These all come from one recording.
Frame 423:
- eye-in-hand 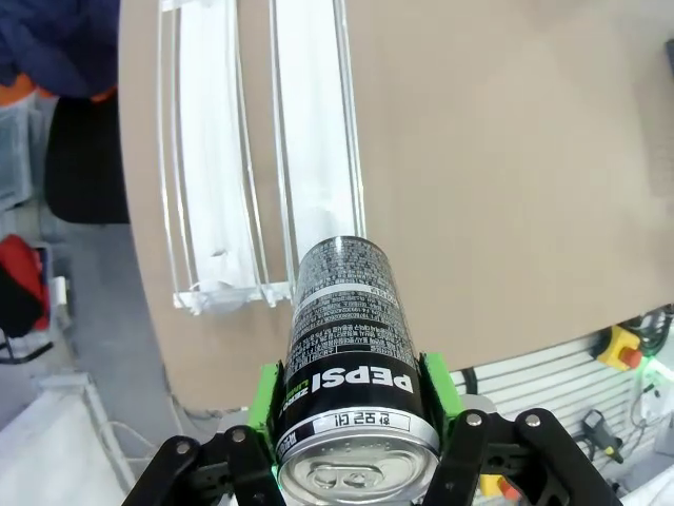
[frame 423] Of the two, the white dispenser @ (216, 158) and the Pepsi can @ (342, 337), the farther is the white dispenser.
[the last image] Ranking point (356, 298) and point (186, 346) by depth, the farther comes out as point (186, 346).
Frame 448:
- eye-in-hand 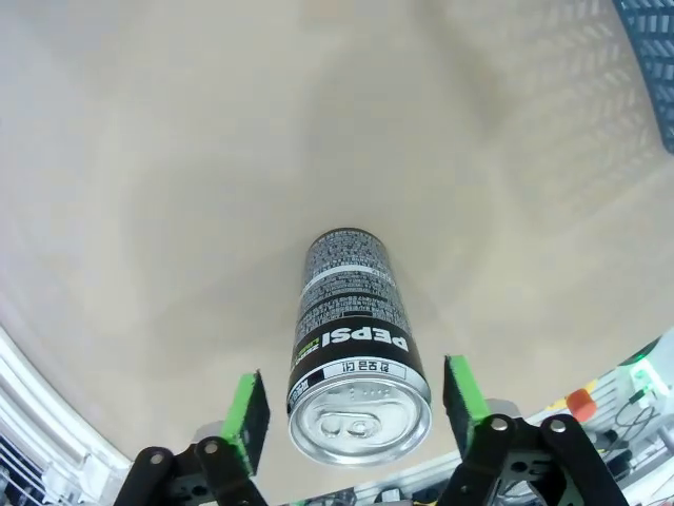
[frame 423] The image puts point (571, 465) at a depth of 0.078 m.
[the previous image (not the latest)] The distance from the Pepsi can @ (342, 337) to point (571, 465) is 0.086 m.
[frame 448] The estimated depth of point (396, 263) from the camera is 0.254 m.
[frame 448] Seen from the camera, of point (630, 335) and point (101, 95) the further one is point (630, 335).
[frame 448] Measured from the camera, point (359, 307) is 0.150 m away.
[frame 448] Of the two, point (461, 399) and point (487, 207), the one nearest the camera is point (461, 399).
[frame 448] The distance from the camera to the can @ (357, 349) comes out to 0.128 m.
